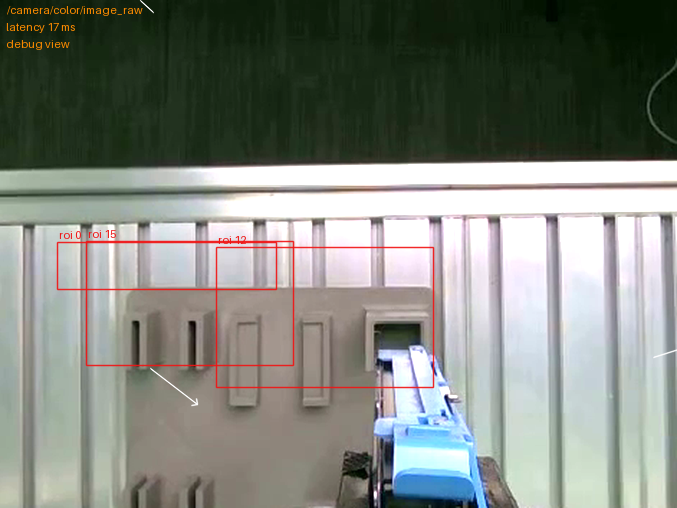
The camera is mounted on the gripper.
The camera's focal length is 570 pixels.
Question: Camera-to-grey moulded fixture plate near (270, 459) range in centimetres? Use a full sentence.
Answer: Seen from the camera, the grey moulded fixture plate near (270, 459) lies at a depth of 38.1 cm.

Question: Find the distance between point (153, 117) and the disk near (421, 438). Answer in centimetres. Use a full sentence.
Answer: The real-world distance between point (153, 117) and the disk near (421, 438) is approximately 123.2 cm.

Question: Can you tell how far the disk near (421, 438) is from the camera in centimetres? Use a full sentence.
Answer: From the viewpoint of this photo, the disk near (421, 438) is 13.2 cm away.

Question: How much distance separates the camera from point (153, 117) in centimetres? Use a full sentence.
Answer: The depth of point (153, 117) is 124.2 cm.

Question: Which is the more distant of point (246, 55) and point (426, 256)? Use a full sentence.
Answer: Comparing point (246, 55) with point (426, 256), the object at greater depth is point (246, 55).

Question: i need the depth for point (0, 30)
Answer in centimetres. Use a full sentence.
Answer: Seen from the camera, point (0, 30) lies at a depth of 126.1 cm.

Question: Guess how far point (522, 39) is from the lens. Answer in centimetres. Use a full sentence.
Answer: The image puts point (522, 39) at a depth of 118.3 cm.

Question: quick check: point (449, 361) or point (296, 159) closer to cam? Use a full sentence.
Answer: In the depth comparison of point (449, 361) and point (296, 159), the closer one is point (449, 361).

